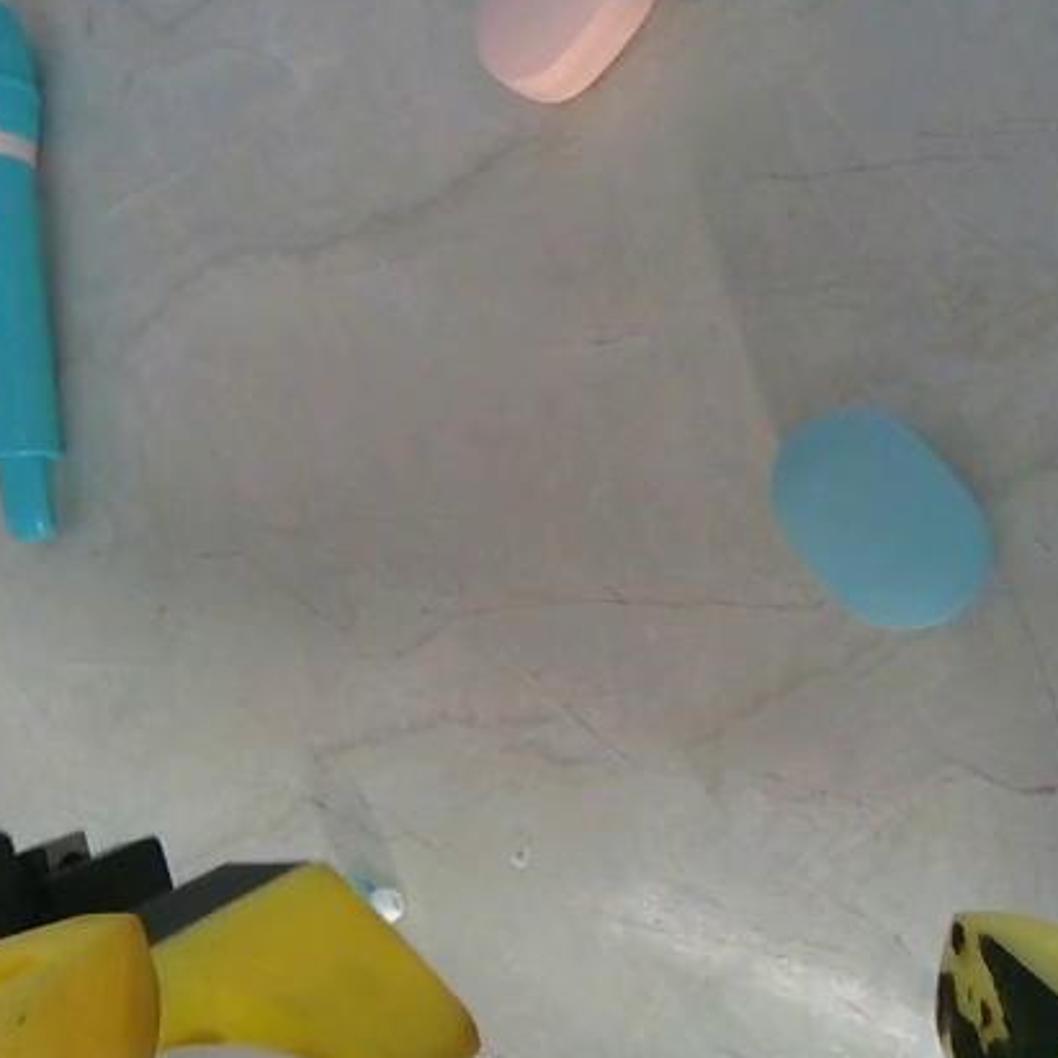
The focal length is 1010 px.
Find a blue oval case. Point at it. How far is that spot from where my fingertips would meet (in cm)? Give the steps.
Where the fingertips would meet: pixel (544, 969), depth ≈ 9.3 cm
Blue oval case: pixel (876, 508), depth ≈ 24.8 cm
Forward = object depth − fingertip depth = 24.8 − 9.3 = 15.5 cm
Right of the fingertips ≈ 8.4 cm
Down from the fingertips ≈ -5.5 cm
Total distance = √(forward² + right² + down²) = √(15.5² + 8.4² + (-5.5)²) = 18.5 cm
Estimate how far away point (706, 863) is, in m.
0.298
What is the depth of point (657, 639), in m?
0.306
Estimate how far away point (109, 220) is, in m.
0.440
